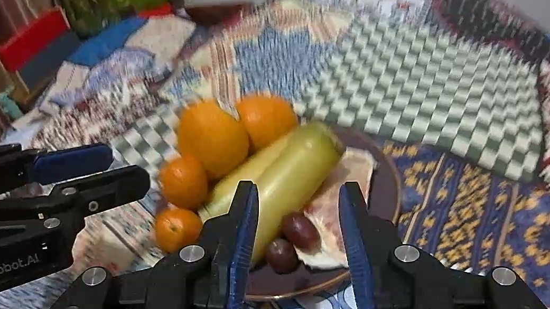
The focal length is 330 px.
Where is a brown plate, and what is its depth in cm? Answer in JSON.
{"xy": [265, 284], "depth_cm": 18.5}
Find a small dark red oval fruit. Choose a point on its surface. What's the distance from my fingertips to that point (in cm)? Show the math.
Where the fingertips would meet: at (297, 204), depth ≈ 12.9 cm
Small dark red oval fruit: at (297, 226), depth ≈ 19.3 cm
Ahead = object depth − fingertip depth = 19.3 − 12.9 = 6.4 cm
Right of the fingertips ≈ 0.0 cm
Down from the fingertips ≈ 3.3 cm
Straight-line distance = √(ahead² + right² + down²) = √(6.4² + 0.0² + 3.3²) = 7.2 cm
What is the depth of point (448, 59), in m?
0.367
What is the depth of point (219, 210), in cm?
21.6
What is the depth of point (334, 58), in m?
0.402
